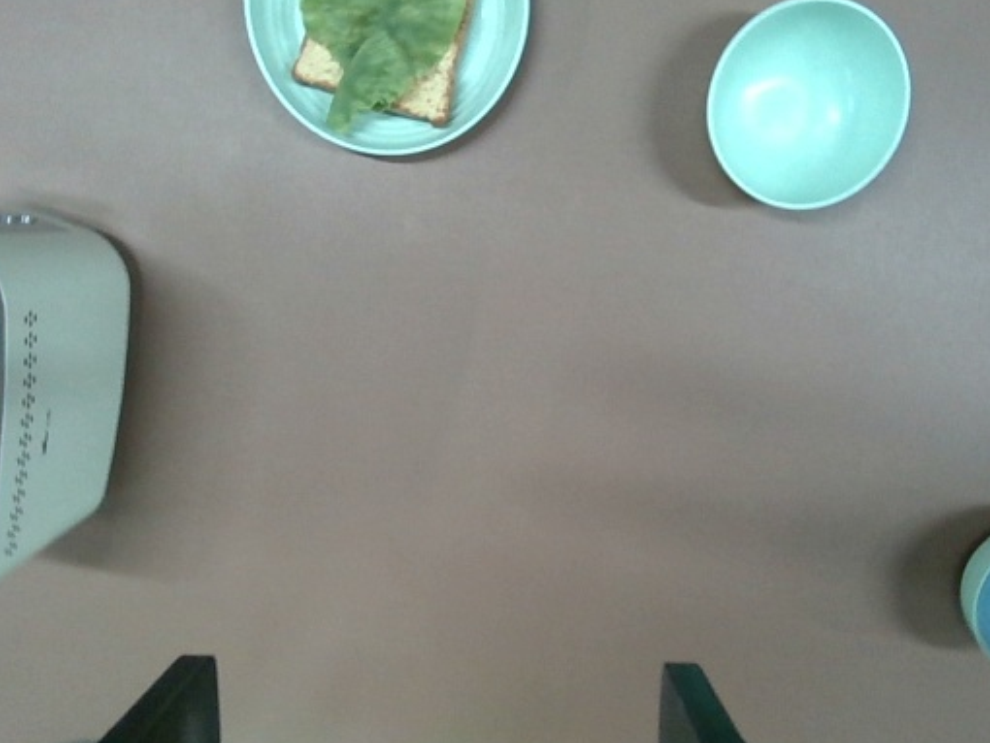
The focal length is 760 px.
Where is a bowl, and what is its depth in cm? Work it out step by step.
Location: (812, 86)
Edge pixels: (739, 31), (879, 171)
Size in the image = √((879 - 739)² + (171 - 31)²) = 198 px
Real size ≈ 13.7 cm
Depth = focal length × real size / size in the image = 760 × 13.7 / 198 = 52.6 cm
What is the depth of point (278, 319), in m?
0.603
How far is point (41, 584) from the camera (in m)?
0.665
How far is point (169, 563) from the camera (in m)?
0.659
